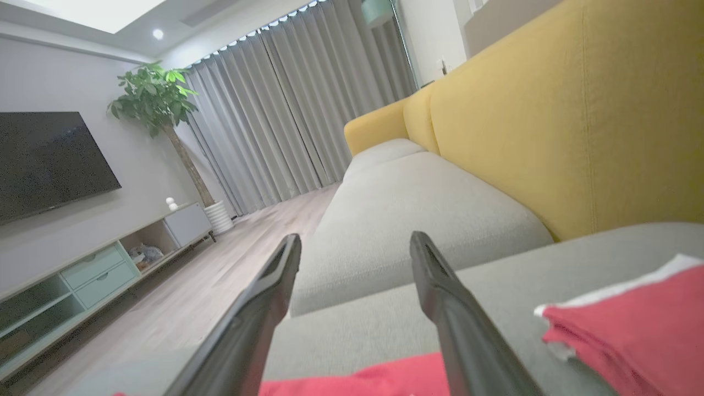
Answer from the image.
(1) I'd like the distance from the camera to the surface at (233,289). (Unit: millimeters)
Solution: 1592 millimeters
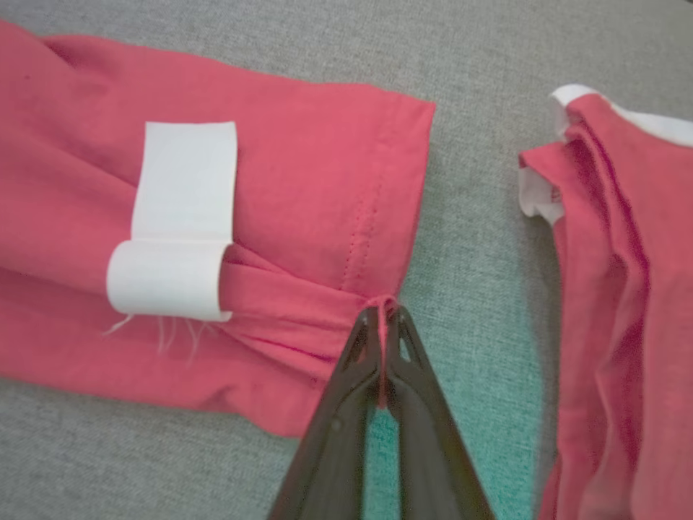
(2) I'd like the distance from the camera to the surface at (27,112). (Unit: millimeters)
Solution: 115 millimeters
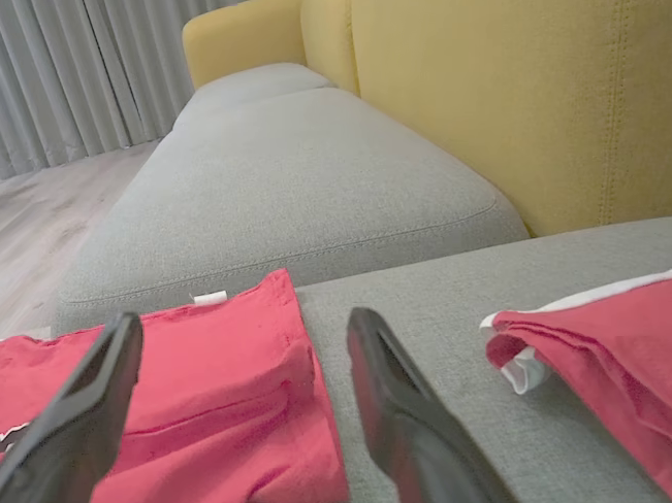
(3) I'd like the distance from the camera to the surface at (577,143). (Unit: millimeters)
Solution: 539 millimeters
